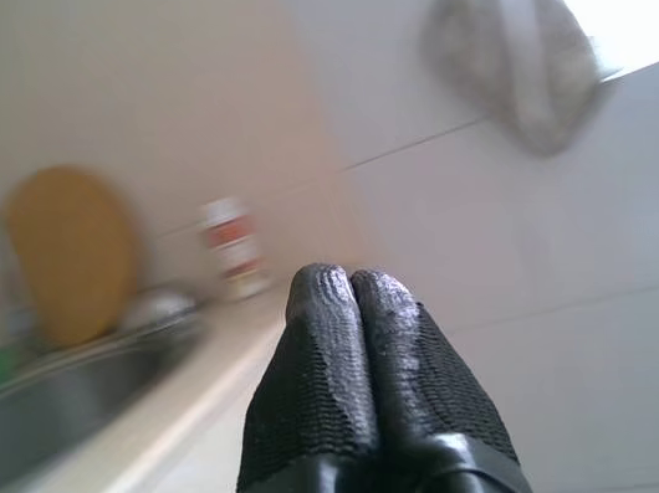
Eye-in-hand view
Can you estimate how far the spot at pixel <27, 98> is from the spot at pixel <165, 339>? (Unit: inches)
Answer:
approx. 20 inches
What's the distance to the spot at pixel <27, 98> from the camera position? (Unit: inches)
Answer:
approx. 31 inches
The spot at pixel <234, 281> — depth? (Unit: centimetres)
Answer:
approx. 66 centimetres
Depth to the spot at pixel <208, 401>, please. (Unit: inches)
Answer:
approx. 14 inches
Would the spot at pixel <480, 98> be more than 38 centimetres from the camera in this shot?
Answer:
yep
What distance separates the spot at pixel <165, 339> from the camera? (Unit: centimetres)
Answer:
approx. 60 centimetres
